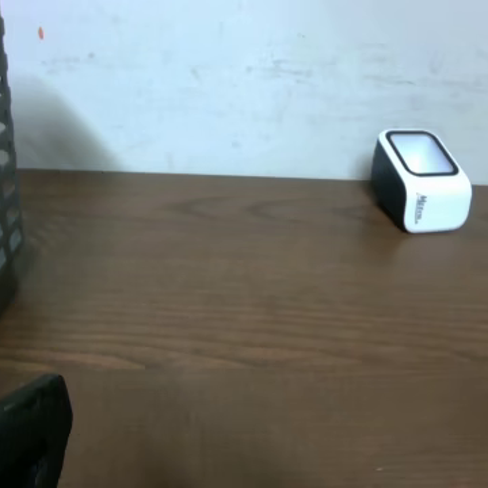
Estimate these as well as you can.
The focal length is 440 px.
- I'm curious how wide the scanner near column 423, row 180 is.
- About 12.0 cm, judging by the image.
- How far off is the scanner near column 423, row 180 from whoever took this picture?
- 48.6 cm.
